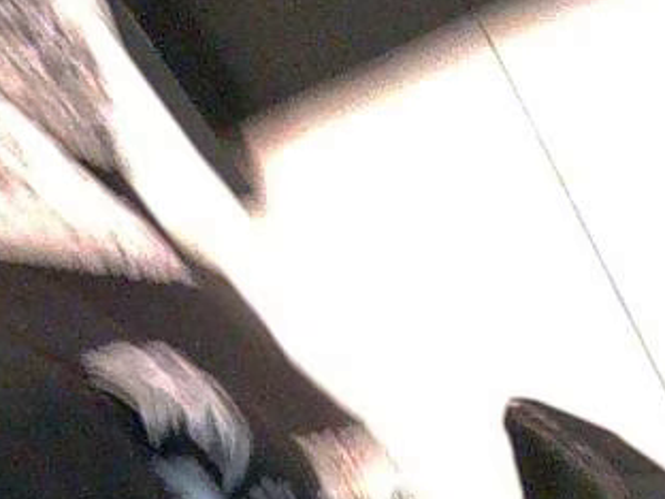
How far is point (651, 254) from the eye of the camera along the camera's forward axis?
871mm

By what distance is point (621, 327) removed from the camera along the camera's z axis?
2.757 ft

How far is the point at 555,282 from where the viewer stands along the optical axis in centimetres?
87.7

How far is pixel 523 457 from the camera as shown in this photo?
0.11 metres

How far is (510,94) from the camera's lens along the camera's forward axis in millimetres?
1003

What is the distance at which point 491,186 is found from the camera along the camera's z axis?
0.94 meters

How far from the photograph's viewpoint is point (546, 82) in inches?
40.66

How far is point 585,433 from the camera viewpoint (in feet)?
0.33
